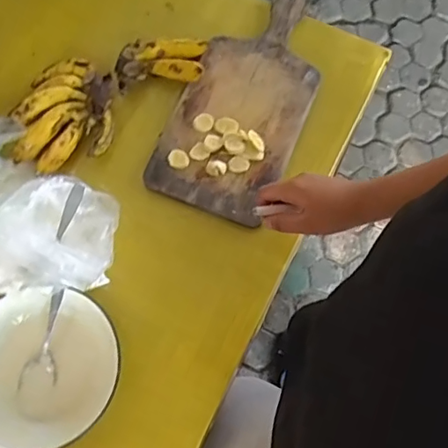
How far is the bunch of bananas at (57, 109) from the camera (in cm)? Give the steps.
Edge pixels: (57, 62), (56, 172)
Actual size ≈ 14.4 cm
Size in pixels = √((57 − 56)² + (172 − 62)²) = 110 px
Focal length ≈ 530 px
Distance = focal length × actual size ÷ size in pixels = 530 × 14.4 ÷ 110 = 69.4 cm
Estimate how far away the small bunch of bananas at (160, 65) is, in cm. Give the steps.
Edge pixels: (114, 67), (201, 59)
Actual size ≈ 12.1 cm
Size in pixels = √((201 − 114)² + (67 − 59)²) = 87 px
Distance = focal length × actual size ÷ size in pixels = 530 × 12.1 ÷ 87 = 73.7 cm
